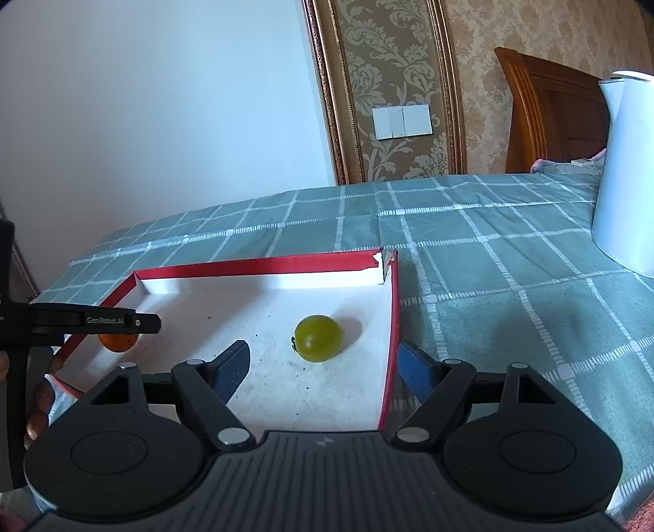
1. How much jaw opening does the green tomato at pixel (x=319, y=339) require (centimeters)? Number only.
3.4
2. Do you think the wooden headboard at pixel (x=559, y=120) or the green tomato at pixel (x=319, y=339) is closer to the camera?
green tomato
